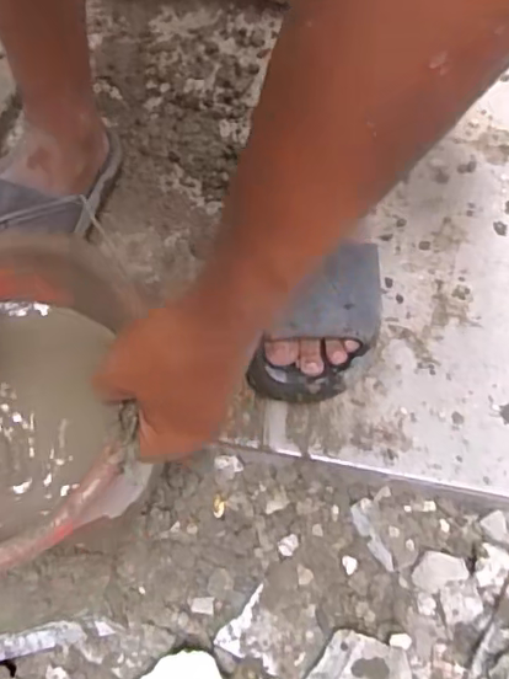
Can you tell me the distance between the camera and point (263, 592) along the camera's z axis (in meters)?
0.618

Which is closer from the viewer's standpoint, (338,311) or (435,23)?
(435,23)

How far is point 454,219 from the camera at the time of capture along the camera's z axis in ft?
2.457

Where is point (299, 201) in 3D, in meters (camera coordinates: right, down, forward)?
(0.019, -0.058, 0.289)

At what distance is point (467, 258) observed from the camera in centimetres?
72.2

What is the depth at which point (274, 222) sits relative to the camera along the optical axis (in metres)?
0.299

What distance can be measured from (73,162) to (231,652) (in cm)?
46.8

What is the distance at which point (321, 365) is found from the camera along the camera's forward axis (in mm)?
632

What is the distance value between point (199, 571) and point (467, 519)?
25.4 cm

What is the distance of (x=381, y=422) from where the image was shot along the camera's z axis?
0.642 meters

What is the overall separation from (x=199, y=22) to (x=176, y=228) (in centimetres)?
31.5

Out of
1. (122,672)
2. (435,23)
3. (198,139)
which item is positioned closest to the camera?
(435,23)

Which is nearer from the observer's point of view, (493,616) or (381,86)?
(381,86)

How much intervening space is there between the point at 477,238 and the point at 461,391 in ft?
0.595

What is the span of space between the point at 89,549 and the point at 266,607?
16.6 centimetres

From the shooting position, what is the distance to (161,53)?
830 mm

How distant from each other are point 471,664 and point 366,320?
31.3 centimetres

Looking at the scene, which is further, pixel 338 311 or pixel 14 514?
pixel 338 311

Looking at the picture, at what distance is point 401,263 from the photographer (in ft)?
2.349

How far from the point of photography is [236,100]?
0.799 m

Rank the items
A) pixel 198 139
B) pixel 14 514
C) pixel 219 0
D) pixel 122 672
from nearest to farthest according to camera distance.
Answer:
pixel 14 514 → pixel 122 672 → pixel 198 139 → pixel 219 0

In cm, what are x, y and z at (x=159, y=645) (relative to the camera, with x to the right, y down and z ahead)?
(-8.3, 26.5, 59.9)

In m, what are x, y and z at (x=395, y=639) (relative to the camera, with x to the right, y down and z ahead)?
(0.123, 0.263, 0.613)
